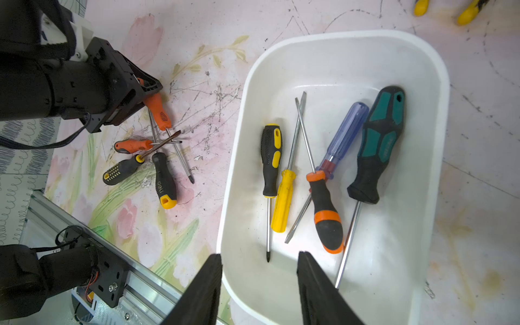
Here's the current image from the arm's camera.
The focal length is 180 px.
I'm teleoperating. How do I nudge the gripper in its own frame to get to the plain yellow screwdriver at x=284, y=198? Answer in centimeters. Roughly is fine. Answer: Right 3cm / down 5cm / forward 11cm
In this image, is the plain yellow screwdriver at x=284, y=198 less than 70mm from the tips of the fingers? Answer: No
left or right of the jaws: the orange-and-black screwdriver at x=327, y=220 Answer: Right
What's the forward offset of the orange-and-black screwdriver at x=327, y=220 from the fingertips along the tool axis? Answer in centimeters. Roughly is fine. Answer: Roughly 8cm
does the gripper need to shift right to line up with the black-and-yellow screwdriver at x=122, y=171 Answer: No
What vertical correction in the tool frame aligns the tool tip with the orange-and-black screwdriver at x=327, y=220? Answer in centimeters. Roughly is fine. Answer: Down 5cm
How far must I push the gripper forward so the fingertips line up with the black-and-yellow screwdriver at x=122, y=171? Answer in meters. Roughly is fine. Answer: Roughly 0.21m
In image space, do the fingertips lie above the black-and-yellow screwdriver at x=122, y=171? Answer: No
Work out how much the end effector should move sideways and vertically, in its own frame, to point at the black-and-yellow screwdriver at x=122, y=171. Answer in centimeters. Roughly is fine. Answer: Left 24cm / down 7cm
